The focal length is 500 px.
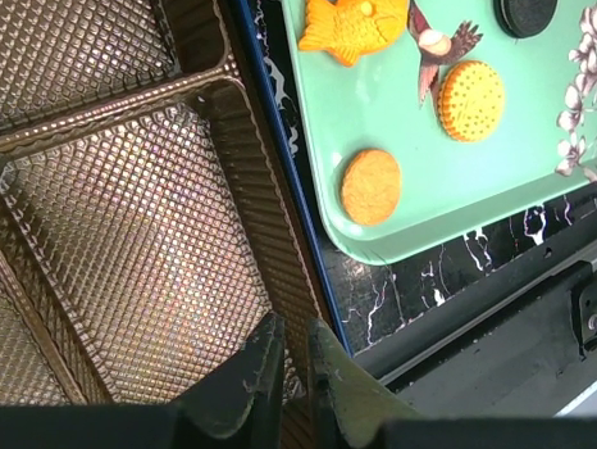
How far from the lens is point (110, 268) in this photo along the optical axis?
0.218 m

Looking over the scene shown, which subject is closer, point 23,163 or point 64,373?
point 64,373

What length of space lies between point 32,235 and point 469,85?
0.248 m

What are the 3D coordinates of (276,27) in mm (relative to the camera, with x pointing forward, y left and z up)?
(252, 11, 96)

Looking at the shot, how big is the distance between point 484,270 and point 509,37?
156 millimetres

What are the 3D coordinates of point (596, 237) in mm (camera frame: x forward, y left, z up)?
(440, -266, -12)

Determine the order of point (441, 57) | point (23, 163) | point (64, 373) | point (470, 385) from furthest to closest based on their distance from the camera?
point (470, 385), point (441, 57), point (23, 163), point (64, 373)

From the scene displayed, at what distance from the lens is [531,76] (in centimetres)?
34.2

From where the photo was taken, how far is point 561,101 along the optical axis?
362mm

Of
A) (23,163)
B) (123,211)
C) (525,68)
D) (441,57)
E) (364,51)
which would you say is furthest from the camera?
(525,68)

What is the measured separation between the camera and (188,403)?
0.262ft

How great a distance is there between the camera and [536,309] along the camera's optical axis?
393 millimetres

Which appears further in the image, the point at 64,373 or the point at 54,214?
the point at 54,214

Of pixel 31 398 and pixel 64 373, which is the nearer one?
pixel 64 373

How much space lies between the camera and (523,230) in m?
0.372

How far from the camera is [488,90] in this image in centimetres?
31.0

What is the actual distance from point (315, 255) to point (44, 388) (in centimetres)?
13.2

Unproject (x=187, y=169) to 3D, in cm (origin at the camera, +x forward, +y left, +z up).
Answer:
(22.8, 5.0, 2.4)

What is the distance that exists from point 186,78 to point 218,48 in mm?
18

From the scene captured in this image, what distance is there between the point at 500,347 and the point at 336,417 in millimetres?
345

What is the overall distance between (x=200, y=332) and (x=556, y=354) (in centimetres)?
32.0

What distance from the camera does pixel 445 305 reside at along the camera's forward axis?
35.4 centimetres

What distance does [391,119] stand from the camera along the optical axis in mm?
294
